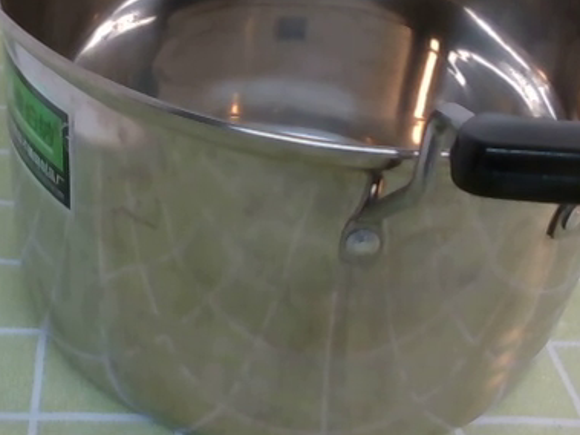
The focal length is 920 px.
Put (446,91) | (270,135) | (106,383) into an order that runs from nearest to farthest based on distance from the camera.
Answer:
(270,135) → (106,383) → (446,91)

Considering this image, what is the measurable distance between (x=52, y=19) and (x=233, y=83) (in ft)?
0.37

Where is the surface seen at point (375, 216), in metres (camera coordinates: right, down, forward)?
(0.021, 0.000, 0.235)

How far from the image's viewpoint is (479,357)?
0.29 meters

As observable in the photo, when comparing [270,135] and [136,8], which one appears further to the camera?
[136,8]

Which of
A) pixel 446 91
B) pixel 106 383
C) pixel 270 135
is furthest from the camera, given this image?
pixel 446 91

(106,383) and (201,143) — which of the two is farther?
(106,383)

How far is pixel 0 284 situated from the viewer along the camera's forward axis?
36.8cm

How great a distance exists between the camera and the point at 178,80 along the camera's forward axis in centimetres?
43.1

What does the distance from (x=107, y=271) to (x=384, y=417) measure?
102mm

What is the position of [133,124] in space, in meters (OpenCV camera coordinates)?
(-0.041, -0.024, 0.241)

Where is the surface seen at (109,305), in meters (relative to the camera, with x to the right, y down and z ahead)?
(-0.058, 0.028, 0.292)

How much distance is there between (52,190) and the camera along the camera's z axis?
11.25 inches

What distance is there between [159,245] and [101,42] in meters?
0.16

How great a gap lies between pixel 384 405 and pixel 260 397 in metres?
0.04

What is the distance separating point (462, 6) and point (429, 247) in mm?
204

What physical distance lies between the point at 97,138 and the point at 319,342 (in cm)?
8.7

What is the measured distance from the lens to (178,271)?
267 millimetres

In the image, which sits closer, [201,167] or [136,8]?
[201,167]

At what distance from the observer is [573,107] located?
14.72 inches

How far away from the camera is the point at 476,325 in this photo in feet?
0.91

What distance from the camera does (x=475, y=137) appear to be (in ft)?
0.59

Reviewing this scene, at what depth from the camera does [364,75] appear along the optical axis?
1.480ft
